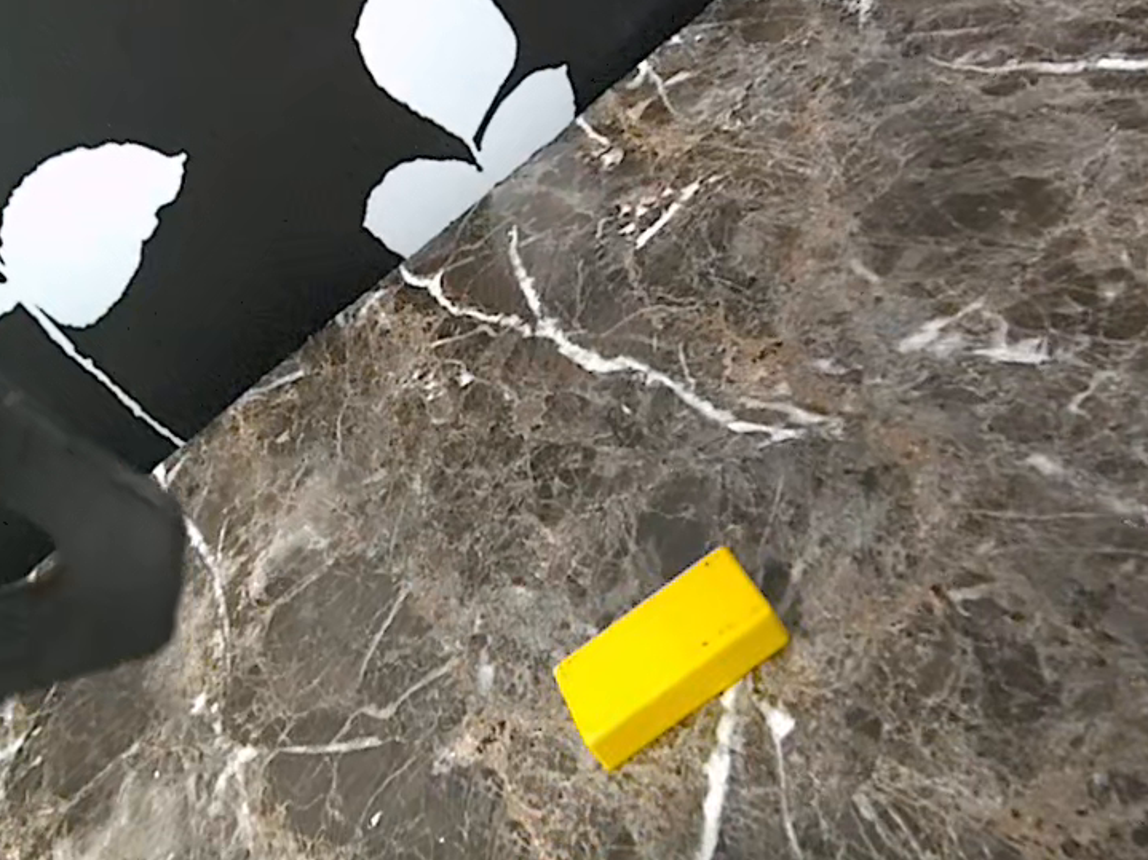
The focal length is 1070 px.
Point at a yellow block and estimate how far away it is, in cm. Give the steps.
Position in the image: (672, 654)
Edge pixels: (577, 723), (758, 592)
Apparent span = sqrt((758 - 577)^2 + (723 - 592)^2) = 223 px
Physical span: about 5.8 cm
Depth = focal length * physical span / apparent span = 1070 * 5.8 / 223 = 27.8 cm
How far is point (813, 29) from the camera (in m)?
0.486
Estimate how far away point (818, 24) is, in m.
0.486
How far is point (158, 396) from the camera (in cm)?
59.6
